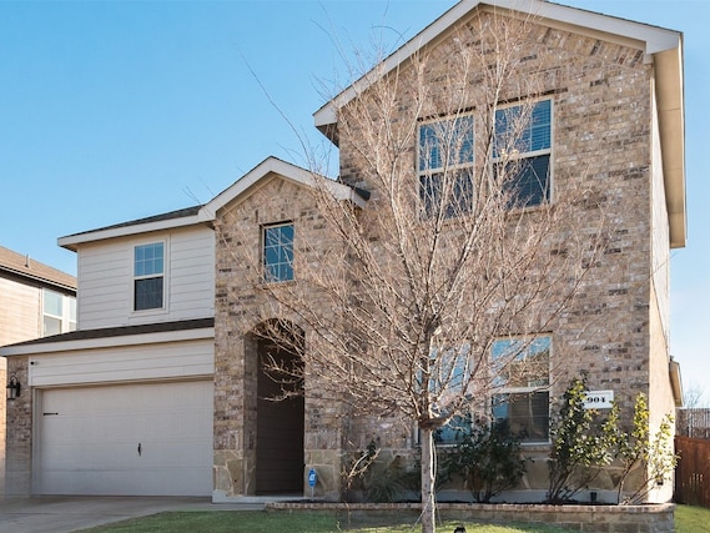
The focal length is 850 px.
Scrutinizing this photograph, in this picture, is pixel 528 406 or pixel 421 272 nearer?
pixel 421 272

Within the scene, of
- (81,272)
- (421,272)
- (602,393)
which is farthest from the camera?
(81,272)

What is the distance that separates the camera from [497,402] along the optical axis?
11.4m

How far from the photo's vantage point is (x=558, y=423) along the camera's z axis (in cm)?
1256

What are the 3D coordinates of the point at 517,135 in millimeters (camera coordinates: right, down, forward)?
(1797, -1451, 9403)

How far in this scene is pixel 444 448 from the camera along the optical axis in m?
13.4

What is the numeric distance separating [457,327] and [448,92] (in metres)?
3.49

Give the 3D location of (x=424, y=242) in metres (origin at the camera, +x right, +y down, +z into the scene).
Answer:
(0.73, -0.25, 8.88)

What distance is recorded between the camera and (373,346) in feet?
29.0

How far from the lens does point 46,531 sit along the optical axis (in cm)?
1243

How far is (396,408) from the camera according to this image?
8912 mm

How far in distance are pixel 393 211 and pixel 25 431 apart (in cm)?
1308

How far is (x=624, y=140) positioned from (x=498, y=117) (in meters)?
2.29

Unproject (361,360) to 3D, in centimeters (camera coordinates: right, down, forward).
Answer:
(6, 97, 877)

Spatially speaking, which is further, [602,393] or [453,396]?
[602,393]

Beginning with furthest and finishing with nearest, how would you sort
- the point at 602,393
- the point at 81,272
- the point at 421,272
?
1. the point at 81,272
2. the point at 602,393
3. the point at 421,272

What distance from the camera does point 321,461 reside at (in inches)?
544

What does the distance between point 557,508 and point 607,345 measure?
2.69 meters

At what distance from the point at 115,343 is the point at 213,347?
288 cm

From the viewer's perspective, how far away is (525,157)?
13.2 m

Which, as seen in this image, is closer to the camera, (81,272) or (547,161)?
(547,161)

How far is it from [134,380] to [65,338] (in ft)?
6.95

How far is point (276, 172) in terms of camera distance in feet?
48.1
